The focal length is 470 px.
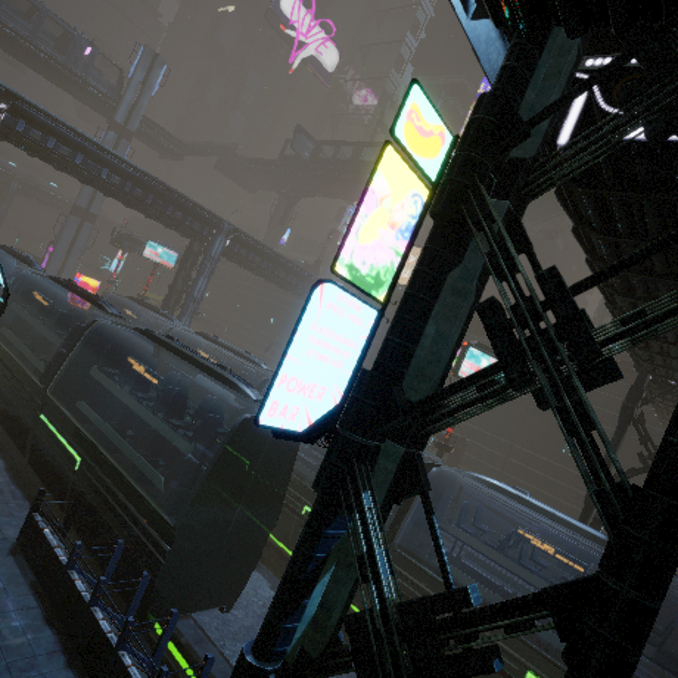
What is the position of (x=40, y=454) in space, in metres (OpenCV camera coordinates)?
(-8.66, 3.43, 14.45)

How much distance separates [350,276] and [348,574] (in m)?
3.27

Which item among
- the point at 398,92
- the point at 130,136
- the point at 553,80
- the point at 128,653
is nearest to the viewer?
the point at 553,80

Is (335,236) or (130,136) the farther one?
(335,236)

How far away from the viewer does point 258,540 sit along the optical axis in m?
11.4

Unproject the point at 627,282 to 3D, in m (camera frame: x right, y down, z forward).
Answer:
(5.63, -1.10, 8.81)

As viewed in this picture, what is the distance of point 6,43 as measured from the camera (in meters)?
44.5

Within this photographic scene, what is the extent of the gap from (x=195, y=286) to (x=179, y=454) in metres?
20.5

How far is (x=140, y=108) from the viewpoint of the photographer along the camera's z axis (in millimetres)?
50117

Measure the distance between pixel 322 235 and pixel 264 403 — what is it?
222ft

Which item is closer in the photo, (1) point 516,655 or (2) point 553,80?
(2) point 553,80

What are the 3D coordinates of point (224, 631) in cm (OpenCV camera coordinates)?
(-295, 769, 1228)

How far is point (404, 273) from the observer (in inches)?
2251

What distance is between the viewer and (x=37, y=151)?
2597 centimetres

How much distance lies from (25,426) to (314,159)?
42.9m

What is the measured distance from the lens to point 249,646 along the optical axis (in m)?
4.65

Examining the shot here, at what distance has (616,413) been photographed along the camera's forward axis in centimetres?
2649

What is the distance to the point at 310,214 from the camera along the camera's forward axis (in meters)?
72.8

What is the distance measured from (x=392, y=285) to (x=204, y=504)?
753 cm

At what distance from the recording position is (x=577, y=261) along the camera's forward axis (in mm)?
49305

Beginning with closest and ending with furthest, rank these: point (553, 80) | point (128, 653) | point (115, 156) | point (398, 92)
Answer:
point (553, 80) → point (128, 653) → point (115, 156) → point (398, 92)

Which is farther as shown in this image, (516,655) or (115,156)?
(115,156)

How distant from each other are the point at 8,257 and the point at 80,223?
77.1ft
